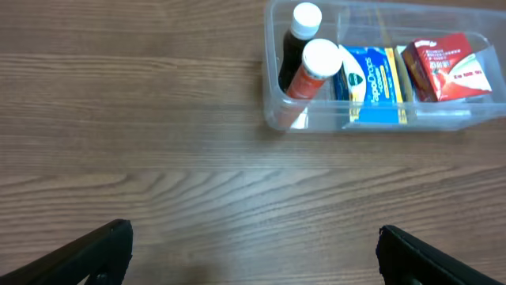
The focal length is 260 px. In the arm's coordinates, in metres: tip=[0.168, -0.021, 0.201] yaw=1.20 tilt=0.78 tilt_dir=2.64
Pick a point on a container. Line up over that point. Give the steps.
Container: pixel (360, 24)
Going straight down, the gripper lands at: (228, 228)
Error right in the picture: about 0.150 m
Error up in the picture: about 0.241 m
Picture right, in the arm's axes = (cos(yaw), sin(yaw)) = (cos(1.20), sin(1.20)) = (0.362, 0.932)
Picture up, in the arm's axes = (-sin(yaw), cos(yaw)) = (-0.932, 0.362)
Move = error right * picture right + error up * picture up = 0.150 * (0.362, 0.932) + 0.241 * (-0.932, 0.362) = (-0.170, 0.227) m
Target = tip + move = (0.168, -0.021) + (-0.170, 0.227) = (-0.002, 0.206) m
Length of the move = sqrt((-0.170)^2 + 0.227^2) = 0.284 m
Lined up already (within 0.02 m)? 0.284 >= 0.02, so no
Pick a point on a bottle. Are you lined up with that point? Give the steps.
Bottle: pixel (306, 20)
Going straight down, the gripper lands at: (228, 228)
Error right in the picture: about 0.064 m
Error up in the picture: about 0.195 m
Picture right, in the arm's axes = (cos(yaw), sin(yaw)) = (cos(1.20), sin(1.20)) = (0.362, 0.932)
Picture up, in the arm's axes = (-sin(yaw), cos(yaw)) = (-0.932, 0.362)
Move = error right * picture right + error up * picture up = 0.064 * (0.362, 0.932) + 0.195 * (-0.932, 0.362) = (-0.159, 0.130) m
Target = tip + move = (0.168, -0.021) + (-0.159, 0.130) = (0.009, 0.109) m
Length of the move = sqrt((-0.159)^2 + 0.130^2) = 0.205 m
Lined up (within 0.02 m)? 0.205 >= 0.02, so no
